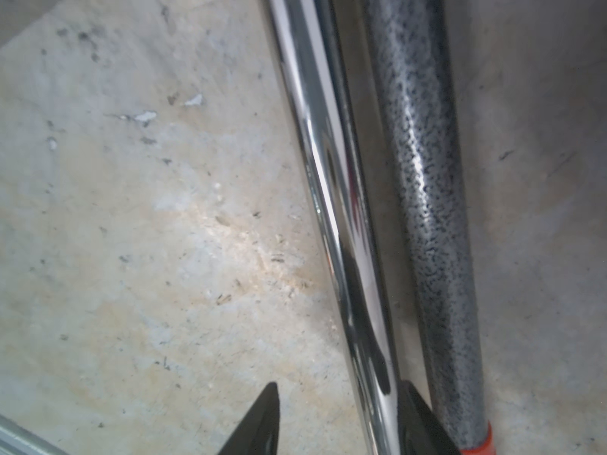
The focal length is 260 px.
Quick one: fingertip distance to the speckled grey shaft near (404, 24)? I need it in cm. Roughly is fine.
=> 11
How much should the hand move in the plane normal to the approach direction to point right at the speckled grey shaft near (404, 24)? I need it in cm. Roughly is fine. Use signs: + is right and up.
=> (2, 10)
